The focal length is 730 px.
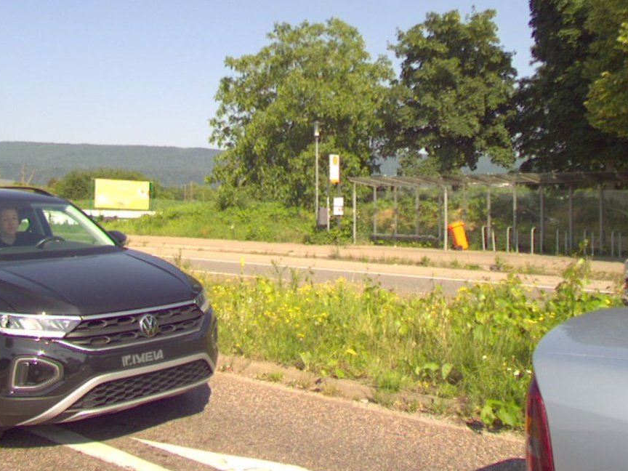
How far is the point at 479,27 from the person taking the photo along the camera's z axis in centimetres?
3114

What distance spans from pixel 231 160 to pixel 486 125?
12.3 m

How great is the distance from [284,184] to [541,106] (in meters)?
13.2

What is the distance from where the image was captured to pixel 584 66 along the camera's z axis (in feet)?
93.9

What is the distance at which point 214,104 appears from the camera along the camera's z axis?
37803 millimetres

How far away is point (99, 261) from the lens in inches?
195

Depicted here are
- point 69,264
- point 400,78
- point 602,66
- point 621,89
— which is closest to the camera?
point 69,264

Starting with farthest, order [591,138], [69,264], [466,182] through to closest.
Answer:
1. [591,138]
2. [466,182]
3. [69,264]

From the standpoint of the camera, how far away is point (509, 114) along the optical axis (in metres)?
32.3

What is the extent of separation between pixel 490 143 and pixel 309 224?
9.12 meters

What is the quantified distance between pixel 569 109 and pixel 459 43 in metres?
5.89

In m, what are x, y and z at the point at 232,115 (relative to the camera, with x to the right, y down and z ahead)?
(-4.28, -6.11, 37.36)

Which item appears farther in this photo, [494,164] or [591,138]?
[494,164]

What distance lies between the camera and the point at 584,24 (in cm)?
2846

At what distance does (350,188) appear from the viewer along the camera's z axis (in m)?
33.7

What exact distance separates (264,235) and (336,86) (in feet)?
25.7

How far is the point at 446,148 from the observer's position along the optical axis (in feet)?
108

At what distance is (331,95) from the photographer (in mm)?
32827

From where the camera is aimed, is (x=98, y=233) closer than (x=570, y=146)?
Yes

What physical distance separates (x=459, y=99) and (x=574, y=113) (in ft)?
15.3

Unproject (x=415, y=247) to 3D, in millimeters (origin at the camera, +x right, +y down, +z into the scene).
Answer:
(3775, 404, 27740)

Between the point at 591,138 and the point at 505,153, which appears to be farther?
the point at 505,153

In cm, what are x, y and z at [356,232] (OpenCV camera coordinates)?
(163, -12, 2827)
